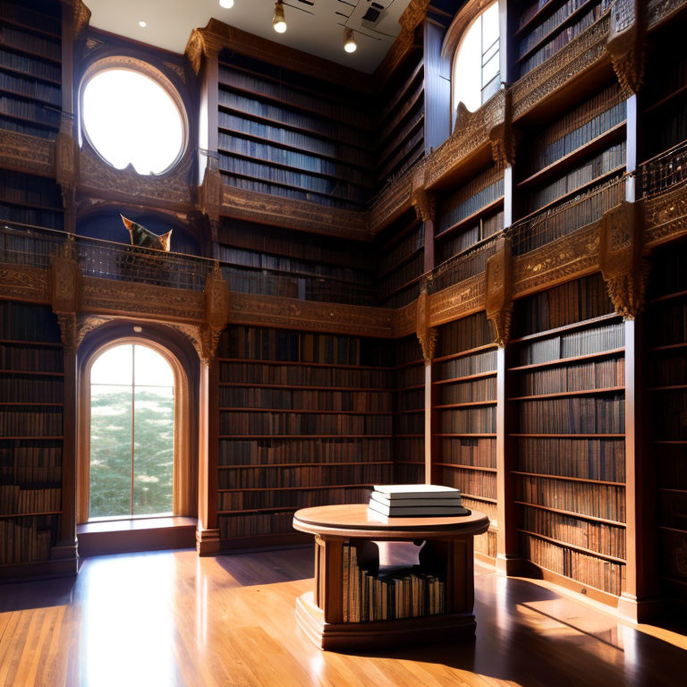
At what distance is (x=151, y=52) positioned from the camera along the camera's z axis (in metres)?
7.57

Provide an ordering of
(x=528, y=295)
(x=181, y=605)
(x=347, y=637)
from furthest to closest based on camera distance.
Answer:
(x=528, y=295) > (x=181, y=605) > (x=347, y=637)

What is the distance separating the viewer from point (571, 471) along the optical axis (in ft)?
15.7

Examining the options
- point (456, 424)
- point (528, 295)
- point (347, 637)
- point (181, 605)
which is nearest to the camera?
point (347, 637)

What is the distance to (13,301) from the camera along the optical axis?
5.86 metres

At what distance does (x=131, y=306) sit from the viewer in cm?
622

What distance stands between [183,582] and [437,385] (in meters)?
3.44

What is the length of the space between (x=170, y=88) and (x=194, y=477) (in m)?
5.20

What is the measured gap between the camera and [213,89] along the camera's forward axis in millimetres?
7297

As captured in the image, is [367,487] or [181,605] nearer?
[181,605]

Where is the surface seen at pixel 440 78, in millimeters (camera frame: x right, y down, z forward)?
(1232, -3366, 7184)

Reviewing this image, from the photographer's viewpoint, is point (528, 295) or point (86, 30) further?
point (86, 30)

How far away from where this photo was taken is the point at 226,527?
21.7 feet

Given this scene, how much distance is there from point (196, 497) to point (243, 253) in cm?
326

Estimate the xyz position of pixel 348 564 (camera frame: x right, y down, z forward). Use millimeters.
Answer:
(30, 1350, 3465)

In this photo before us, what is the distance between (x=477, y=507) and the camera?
6.01 m

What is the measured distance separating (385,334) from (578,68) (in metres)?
3.81

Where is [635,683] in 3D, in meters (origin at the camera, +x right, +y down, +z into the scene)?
(1.56, 1.81, 3.02)

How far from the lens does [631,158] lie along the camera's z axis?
14.1 ft

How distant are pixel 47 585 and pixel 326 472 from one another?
10.6 ft

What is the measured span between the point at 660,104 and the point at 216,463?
18.1 ft

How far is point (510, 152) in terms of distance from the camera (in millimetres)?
5613

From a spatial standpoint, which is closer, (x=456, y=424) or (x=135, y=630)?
(x=135, y=630)
